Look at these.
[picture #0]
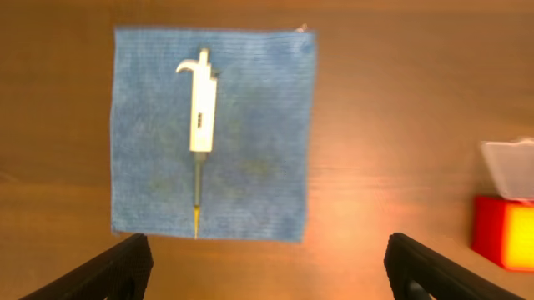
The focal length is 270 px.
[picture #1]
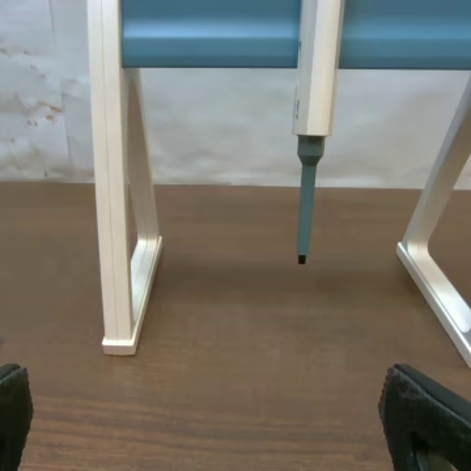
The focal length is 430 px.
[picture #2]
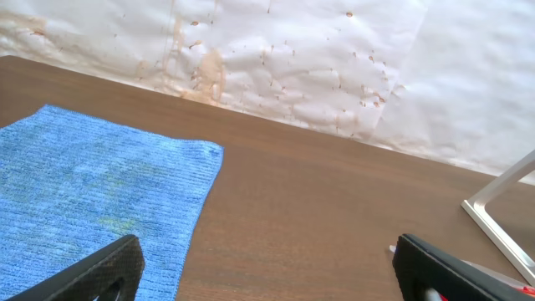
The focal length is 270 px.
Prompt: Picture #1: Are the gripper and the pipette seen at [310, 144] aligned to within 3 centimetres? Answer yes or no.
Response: no

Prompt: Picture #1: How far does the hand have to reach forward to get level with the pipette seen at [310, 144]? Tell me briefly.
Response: 20.2 centimetres more.

